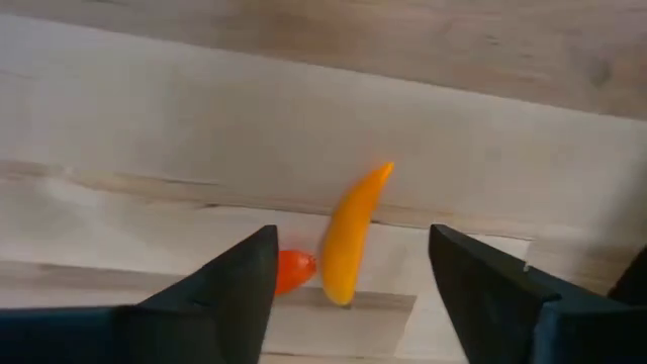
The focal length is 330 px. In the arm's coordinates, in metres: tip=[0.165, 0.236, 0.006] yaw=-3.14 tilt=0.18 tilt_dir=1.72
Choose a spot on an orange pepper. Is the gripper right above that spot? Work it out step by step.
Orange pepper: pixel (297, 263)
Where the gripper would land: (359, 226)
Error right in the image ≈ -0.022 m
Error up in the image ≈ -0.017 m
Image right, in the arm's axes = (cos(yaw), sin(yaw)) = (cos(-3.14), sin(-3.14)) = (-1.000, -0.002)
Image up, in the arm's axes = (-sin(yaw), cos(yaw)) = (0.002, -1.000)
Move = error right × image right + error up × image up = -0.022 × (-1.000, -0.002) + (-0.017) × (0.002, -1.000) = (0.022, 0.017) m
Goal = tip + move = (0.165, 0.236) + (0.022, 0.017) = (0.187, 0.253) m
Length of the move = √(0.022² + 0.017²) = 0.028 m
Lined up (within 0.02 m)? 0.028 ≥ 0.02, so no
